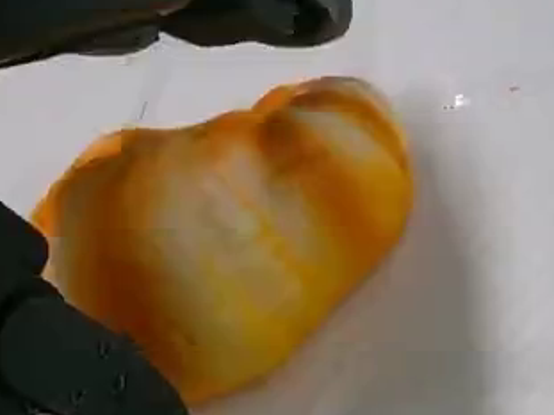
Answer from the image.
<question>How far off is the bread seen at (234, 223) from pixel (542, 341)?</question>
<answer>Looks like 2.7 in.</answer>
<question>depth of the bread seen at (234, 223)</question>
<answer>Roughly 5.8 in.</answer>
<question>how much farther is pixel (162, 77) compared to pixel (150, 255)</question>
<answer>5.9 in farther.</answer>
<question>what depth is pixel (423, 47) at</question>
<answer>Around 9.2 in.</answer>
